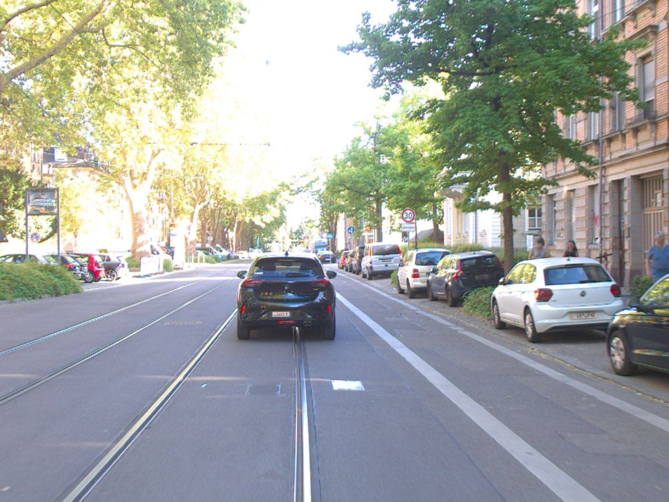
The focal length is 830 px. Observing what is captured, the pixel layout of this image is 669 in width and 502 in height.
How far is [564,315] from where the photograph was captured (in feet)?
47.7

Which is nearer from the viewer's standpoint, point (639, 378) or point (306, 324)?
point (639, 378)

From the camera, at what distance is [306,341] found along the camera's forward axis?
13683 mm

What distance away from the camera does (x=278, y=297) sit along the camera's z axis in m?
13.4

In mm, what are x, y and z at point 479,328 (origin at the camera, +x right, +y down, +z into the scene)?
(3138, 1602, 17937)

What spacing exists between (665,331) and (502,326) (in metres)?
7.73

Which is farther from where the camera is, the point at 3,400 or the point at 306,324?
the point at 306,324

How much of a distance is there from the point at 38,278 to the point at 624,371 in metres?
22.7

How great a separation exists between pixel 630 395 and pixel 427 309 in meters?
14.0

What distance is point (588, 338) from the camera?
1516 centimetres

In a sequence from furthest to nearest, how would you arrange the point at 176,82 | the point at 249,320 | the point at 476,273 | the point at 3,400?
the point at 176,82 → the point at 476,273 → the point at 249,320 → the point at 3,400

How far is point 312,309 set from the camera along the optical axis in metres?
13.6

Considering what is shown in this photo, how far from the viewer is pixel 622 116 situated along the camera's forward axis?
27.9 m

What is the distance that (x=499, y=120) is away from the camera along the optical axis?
18.5 metres

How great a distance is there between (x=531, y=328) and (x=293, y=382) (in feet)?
22.2

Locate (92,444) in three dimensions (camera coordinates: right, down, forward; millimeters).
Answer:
(-1929, 1468, 6710)

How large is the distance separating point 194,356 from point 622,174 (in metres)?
19.6

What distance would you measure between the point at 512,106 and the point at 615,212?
11594 mm

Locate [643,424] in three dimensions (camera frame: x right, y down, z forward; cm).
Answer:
(290, 155, 774)

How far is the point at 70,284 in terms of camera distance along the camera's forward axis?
3195 cm

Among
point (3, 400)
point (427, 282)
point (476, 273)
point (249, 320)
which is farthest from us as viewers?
point (427, 282)

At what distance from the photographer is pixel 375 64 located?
842 inches

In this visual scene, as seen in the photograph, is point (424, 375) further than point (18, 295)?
No
